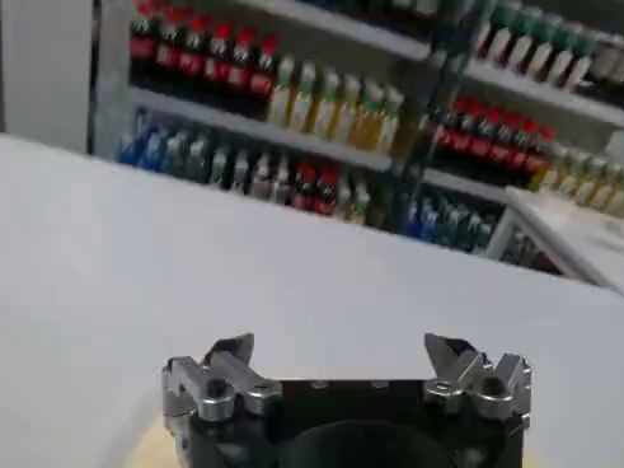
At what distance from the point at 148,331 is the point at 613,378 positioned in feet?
1.738

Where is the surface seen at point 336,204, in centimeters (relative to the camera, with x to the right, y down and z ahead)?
(8.3, -10.2, 144.8)

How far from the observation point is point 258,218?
1.942 ft

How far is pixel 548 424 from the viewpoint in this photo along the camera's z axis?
390 mm

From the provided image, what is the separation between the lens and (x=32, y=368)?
29.1 cm

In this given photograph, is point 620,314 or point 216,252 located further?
point 620,314

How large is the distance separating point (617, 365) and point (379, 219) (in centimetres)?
96.6

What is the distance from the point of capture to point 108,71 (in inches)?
46.82

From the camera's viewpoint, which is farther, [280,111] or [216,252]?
[280,111]

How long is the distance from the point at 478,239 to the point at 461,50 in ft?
2.186

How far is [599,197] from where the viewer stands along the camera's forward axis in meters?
1.506

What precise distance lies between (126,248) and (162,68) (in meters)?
0.984

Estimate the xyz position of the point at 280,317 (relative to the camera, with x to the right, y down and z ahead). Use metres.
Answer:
(-0.032, 0.083, 0.417)

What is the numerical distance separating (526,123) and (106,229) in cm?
143.2

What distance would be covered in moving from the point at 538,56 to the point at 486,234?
23.64 inches

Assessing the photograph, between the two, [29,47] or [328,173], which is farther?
[29,47]

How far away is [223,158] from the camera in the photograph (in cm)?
139.1

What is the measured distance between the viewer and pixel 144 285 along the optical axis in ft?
1.312

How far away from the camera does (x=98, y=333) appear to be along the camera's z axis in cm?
33.4

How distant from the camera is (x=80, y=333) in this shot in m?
0.329

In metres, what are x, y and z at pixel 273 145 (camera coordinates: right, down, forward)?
(-0.139, -0.321, 1.533)

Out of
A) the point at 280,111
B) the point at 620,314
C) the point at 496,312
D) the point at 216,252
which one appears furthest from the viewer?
the point at 280,111

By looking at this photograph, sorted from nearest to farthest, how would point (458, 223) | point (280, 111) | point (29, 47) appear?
point (280, 111), point (458, 223), point (29, 47)
